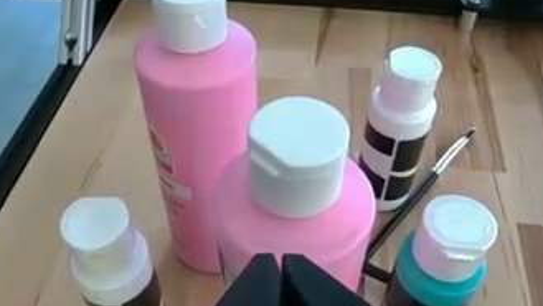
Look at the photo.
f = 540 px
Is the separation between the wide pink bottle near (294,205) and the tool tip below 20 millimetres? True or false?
False.
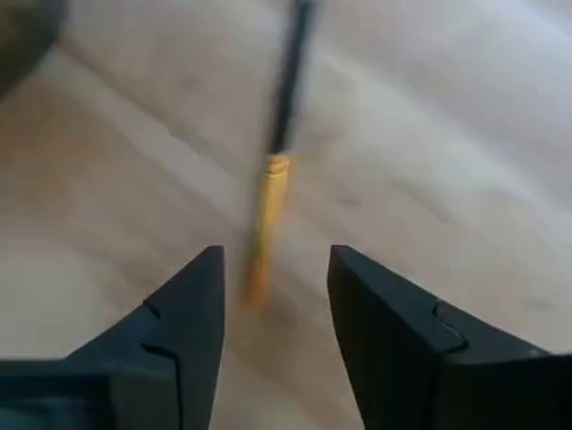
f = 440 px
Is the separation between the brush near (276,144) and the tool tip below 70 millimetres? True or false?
True.
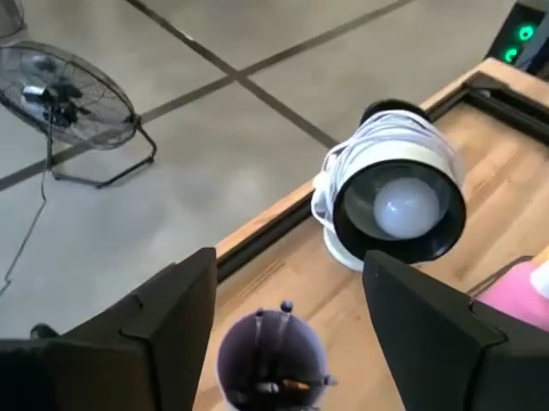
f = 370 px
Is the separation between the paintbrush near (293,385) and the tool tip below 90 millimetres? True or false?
False.
